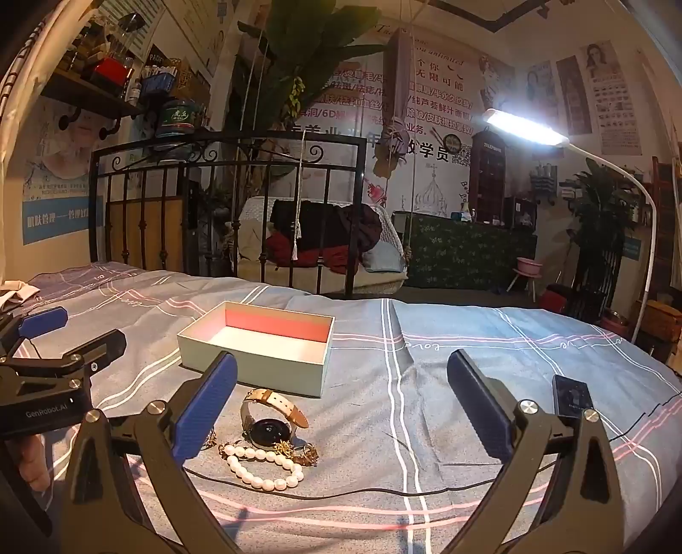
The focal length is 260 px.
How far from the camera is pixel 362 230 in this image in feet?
5.83

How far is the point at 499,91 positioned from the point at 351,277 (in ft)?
12.31

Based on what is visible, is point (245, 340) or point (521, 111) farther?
point (521, 111)

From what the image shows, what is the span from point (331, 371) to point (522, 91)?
173.60 inches

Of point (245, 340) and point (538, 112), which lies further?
point (538, 112)

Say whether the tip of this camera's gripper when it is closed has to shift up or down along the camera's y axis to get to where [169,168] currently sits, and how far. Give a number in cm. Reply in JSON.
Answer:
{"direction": "up", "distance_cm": 46.6}

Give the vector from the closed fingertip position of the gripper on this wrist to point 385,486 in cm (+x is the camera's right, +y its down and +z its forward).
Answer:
(3.6, 13.2, 2.9)

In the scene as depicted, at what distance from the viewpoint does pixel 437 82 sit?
8.014 ft

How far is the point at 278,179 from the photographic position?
252.8cm

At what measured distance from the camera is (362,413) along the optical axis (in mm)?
257

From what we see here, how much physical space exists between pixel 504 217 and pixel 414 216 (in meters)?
1.42

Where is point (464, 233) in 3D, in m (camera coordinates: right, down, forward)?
(1.298, -0.439, 2.500)

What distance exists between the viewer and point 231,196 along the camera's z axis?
2.19 metres

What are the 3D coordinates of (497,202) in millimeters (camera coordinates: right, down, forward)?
(1972, -917, 2777)

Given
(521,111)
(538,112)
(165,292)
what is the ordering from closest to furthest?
(165,292)
(538,112)
(521,111)

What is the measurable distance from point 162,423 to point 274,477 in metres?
0.16

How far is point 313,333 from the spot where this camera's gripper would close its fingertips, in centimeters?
31.3

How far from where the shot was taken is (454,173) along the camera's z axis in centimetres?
275.3

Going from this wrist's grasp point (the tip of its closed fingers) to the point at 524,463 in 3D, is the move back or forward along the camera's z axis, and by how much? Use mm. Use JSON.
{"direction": "back", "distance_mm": 90}

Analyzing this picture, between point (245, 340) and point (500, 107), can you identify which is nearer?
point (245, 340)

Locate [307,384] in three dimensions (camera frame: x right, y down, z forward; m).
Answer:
(-0.037, 0.129, 0.290)

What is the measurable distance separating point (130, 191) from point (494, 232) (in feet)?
10.41

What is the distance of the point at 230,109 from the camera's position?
210.3cm

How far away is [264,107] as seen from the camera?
1.70m

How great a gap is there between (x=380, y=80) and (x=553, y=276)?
9.932ft

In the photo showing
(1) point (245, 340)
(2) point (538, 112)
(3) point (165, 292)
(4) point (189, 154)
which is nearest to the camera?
(1) point (245, 340)

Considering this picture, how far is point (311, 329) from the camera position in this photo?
0.43 meters
